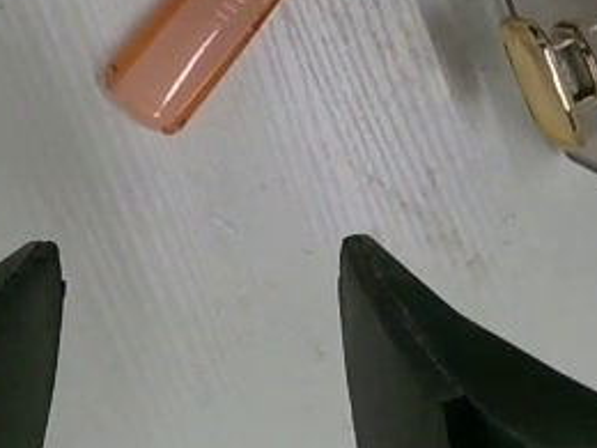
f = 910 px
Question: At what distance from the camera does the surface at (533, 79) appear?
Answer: approximately 0.248m

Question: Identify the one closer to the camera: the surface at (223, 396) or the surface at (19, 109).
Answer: the surface at (19, 109)

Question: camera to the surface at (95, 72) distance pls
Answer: approximately 0.257m

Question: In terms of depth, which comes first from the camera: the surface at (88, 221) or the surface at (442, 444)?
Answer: the surface at (442, 444)

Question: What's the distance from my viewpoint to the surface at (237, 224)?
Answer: approximately 0.280m

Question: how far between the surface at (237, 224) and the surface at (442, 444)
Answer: approximately 0.206m

